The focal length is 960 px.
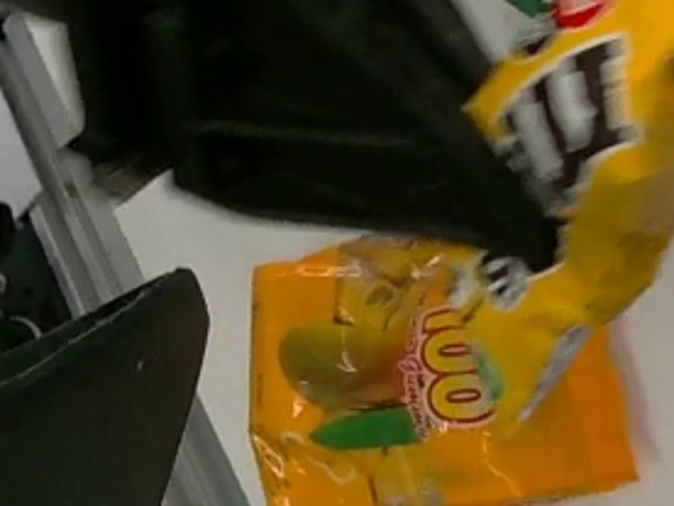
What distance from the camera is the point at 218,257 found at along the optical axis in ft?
1.84

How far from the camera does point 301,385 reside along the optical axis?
1.389 ft

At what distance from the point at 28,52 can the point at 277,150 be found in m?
0.56

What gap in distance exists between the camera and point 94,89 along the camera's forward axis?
0.687ft

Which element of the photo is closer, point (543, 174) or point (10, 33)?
point (543, 174)

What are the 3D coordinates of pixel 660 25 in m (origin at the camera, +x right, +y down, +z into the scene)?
(0.058, -0.041, 0.163)

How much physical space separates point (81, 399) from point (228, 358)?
17.00 inches

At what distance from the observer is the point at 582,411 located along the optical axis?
0.37m

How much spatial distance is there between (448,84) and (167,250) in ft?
1.34

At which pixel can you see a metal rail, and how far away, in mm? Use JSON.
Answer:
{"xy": [84, 226], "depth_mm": 648}

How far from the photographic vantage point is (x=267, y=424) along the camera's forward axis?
0.43 m

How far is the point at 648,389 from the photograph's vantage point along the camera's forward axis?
0.39 meters

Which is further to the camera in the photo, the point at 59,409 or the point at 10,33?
the point at 10,33

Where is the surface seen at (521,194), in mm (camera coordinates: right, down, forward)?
(39, -12, 200)

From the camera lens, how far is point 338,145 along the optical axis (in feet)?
0.69

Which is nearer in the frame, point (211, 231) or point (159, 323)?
point (159, 323)

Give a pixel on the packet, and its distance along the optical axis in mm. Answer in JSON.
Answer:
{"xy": [609, 118], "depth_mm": 172}

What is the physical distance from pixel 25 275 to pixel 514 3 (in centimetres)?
37.4

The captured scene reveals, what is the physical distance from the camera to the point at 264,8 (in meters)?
0.19
